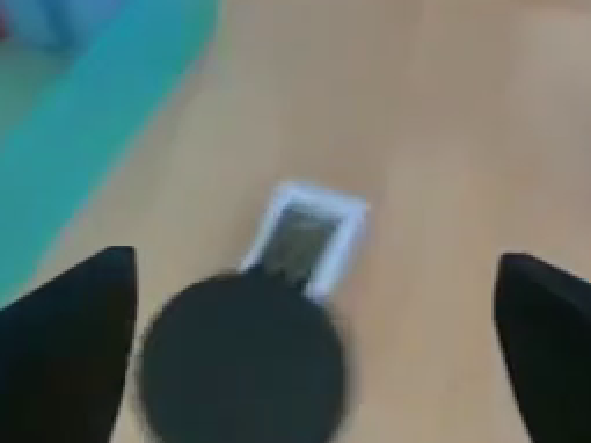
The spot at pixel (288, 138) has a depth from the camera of 33 cm.
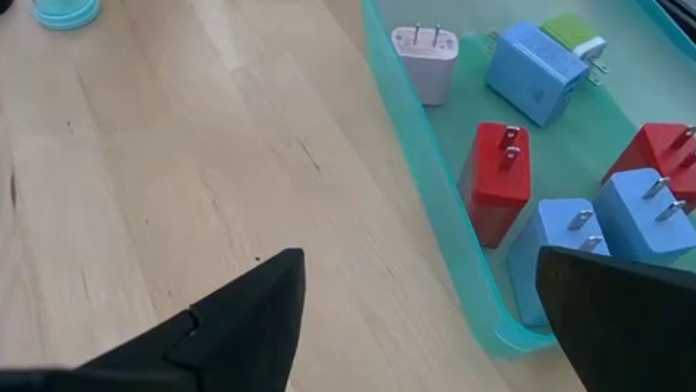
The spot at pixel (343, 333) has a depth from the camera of 25 cm.
